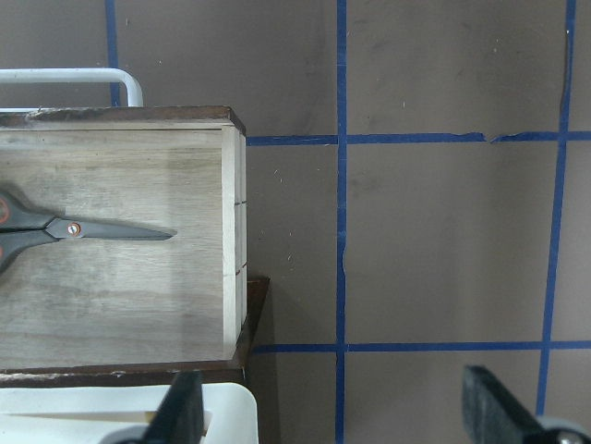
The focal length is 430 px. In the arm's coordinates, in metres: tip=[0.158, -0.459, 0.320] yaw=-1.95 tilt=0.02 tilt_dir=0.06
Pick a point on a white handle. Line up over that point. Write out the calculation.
White handle: pixel (48, 74)
Spot straight below the gripper: (313, 249)
Gap right in the image ~ -0.196 m
Gap up in the image ~ 0.160 m
Image right, in the arm's axes = (cos(yaw), sin(yaw)) = (cos(-1.95), sin(-1.95)) = (-0.370, -0.929)
Image up, in the arm's axes = (-sin(yaw), cos(yaw)) = (0.929, -0.370)
Move = gap right * image right + gap up * image up = -0.196 * (-0.370, -0.929) + 0.160 * (0.929, -0.370) = (0.221, 0.123) m
Target = tip + move = (0.158, -0.459) + (0.221, 0.123) = (0.379, -0.336) m
Distance to move = sqrt(0.221**2 + 0.123**2) = 0.253 m
Lined up before moving (within 0.02 m)? 0.253 >= 0.02, so no
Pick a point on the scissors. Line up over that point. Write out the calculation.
Scissors: pixel (25, 228)
Spot straight below the gripper: (313, 249)
Gap right in the image ~ -0.241 m
Gap up in the image ~ 0.043 m
Image right, in the arm's axes = (cos(yaw), sin(yaw)) = (cos(-1.95), sin(-1.95)) = (-0.370, -0.929)
Image up, in the arm's axes = (-sin(yaw), cos(yaw)) = (0.929, -0.370)
Move = gap right * image right + gap up * image up = -0.241 * (-0.370, -0.929) + 0.043 * (0.929, -0.370) = (0.129, 0.208) m
Target = tip + move = (0.158, -0.459) + (0.129, 0.208) = (0.287, -0.251) m
Distance to move = sqrt(0.129**2 + 0.208**2) = 0.245 m
Lined up before moving (within 0.02 m)? 0.245 >= 0.02, so no
